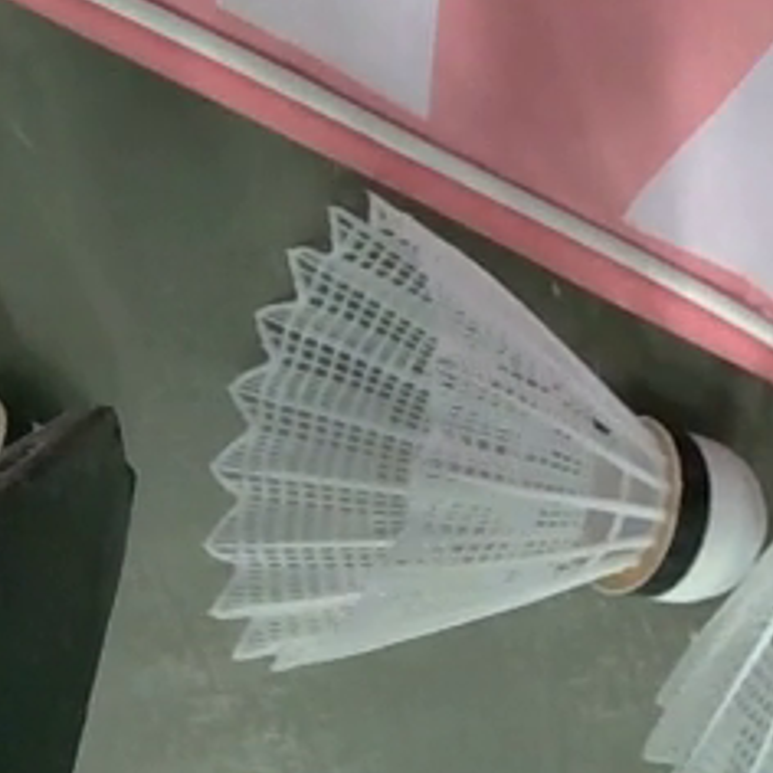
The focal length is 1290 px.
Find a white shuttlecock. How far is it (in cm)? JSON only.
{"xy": [430, 473], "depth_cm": 15.7}
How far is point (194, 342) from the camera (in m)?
0.200
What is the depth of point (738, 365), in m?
0.191
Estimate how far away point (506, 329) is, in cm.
16.4
